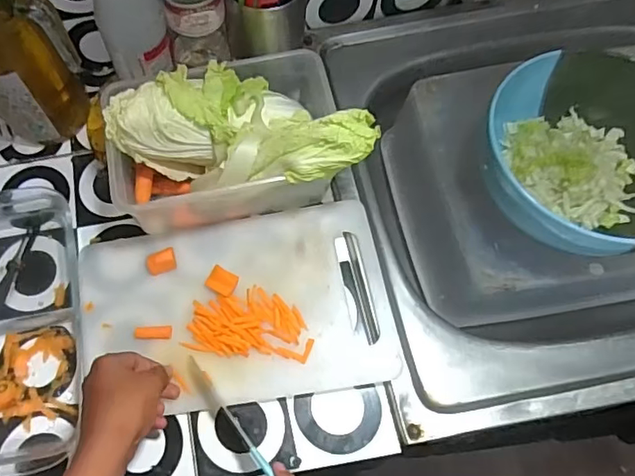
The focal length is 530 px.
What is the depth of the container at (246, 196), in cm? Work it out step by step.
Endpoints: (106, 149), (334, 108)
Real size ≈ 24.7 cm
Size in pixels = sqrt((334 - 106)^2 + (149 - 108)^2) = 232 px
Depth = focal length * real size / size in pixels = 530 * 24.7 / 232 = 56.4 cm
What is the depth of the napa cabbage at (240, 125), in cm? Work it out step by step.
Endpoints: (105, 137), (374, 116)
Real size ≈ 27.4 cm
Size in pixels = sqrt((374 - 105)^2 + (137 - 116)^2) = 270 px
Depth = focal length * real size / size in pixels = 530 * 27.4 / 270 = 53.8 cm
